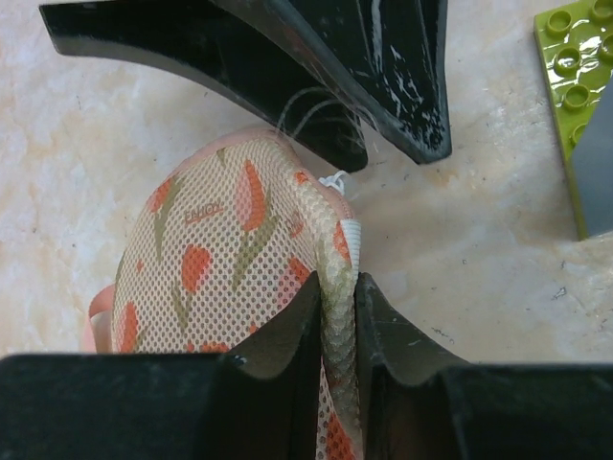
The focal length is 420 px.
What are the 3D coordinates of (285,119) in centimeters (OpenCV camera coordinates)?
(-0.8, -4.3, 16.2)

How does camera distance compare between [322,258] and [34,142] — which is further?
[34,142]

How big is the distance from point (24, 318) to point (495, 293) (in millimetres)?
327

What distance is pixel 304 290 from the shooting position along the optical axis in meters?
0.124

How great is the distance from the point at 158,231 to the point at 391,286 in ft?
0.368

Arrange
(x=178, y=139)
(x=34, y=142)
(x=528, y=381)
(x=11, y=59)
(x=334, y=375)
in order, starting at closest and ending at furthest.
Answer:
(x=528, y=381) → (x=334, y=375) → (x=178, y=139) → (x=34, y=142) → (x=11, y=59)

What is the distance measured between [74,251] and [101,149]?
0.243 feet

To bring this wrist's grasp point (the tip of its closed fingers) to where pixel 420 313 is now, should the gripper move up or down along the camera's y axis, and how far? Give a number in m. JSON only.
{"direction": "down", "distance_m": 0.019}

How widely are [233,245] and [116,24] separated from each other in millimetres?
88

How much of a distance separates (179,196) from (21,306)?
212 millimetres

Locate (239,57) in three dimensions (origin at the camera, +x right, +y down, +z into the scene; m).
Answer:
(-0.024, -0.063, 0.153)

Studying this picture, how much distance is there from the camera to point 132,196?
0.280 meters

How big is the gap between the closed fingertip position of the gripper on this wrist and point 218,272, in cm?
5.7

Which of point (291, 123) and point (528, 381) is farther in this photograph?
point (291, 123)

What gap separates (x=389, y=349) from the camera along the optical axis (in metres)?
0.079

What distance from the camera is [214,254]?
0.180 m

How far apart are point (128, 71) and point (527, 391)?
1.051 ft

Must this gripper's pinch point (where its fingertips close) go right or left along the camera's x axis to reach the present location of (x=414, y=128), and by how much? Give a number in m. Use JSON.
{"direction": "right", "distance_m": 0.020}

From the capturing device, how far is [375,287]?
127mm

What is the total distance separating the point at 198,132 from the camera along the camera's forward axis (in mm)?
258

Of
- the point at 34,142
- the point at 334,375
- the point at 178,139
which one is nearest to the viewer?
the point at 334,375

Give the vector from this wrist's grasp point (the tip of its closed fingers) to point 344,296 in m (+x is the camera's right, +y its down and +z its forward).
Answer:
(-0.001, 0.000, -0.027)

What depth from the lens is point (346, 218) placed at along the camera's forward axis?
132 mm

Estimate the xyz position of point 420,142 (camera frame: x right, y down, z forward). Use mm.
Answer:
(36, -27, 126)

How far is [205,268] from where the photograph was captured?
0.181m

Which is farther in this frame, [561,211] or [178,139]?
[178,139]

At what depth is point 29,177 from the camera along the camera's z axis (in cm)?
33.4
